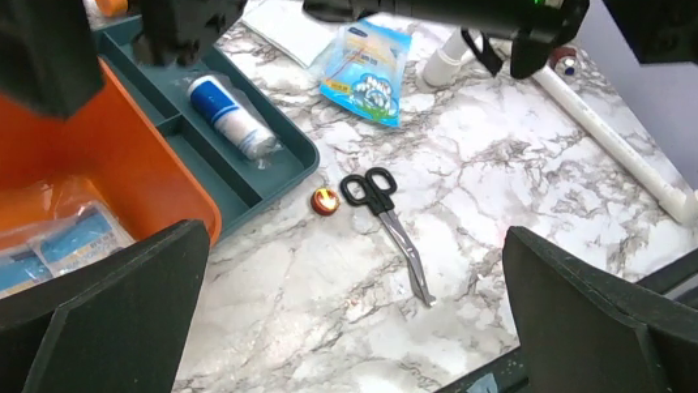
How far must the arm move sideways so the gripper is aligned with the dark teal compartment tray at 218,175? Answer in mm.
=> left 125
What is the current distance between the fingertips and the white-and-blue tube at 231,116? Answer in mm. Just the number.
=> 327
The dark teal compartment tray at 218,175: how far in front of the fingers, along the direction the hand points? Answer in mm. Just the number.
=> 200
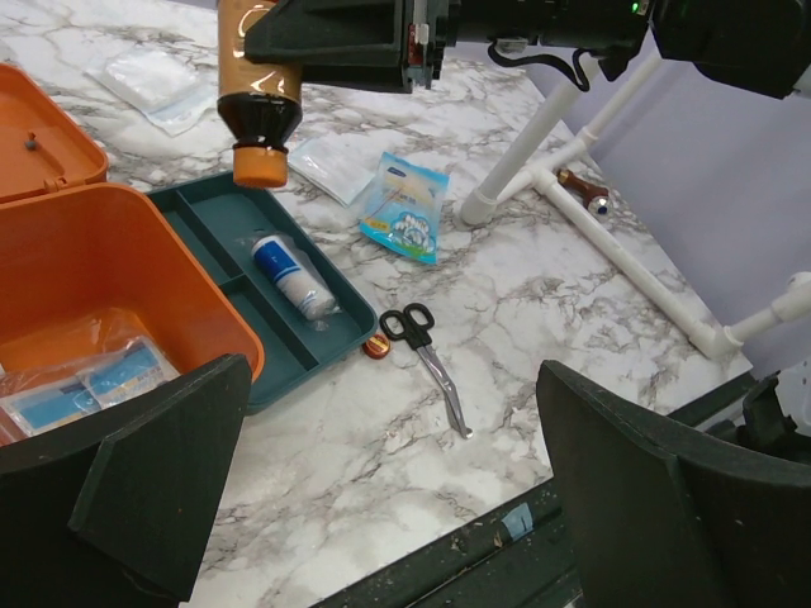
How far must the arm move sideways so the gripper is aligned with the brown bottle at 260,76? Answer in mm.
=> left 71
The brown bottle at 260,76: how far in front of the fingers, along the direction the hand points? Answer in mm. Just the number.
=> 178
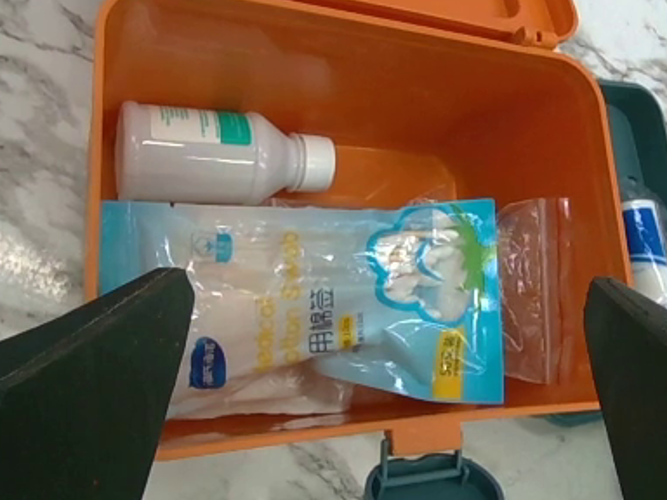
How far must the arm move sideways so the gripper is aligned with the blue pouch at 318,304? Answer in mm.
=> left 32
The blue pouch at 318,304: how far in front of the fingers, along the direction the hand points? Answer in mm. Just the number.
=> 72
